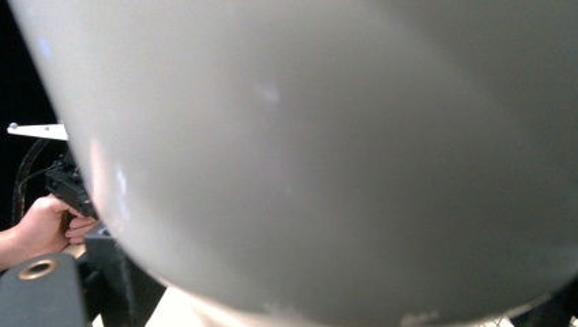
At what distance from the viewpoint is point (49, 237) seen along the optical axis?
380 millimetres

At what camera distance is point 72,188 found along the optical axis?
0.352 metres

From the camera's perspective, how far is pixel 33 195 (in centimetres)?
40.9

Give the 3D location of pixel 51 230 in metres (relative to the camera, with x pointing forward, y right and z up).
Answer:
(0.379, -0.306, -0.087)

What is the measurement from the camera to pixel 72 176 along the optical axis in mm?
364

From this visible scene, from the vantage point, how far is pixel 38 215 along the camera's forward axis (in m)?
0.365

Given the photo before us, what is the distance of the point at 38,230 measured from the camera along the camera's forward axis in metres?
0.369

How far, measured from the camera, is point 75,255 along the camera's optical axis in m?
0.406

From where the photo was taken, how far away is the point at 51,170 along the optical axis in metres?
0.365

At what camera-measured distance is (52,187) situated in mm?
364
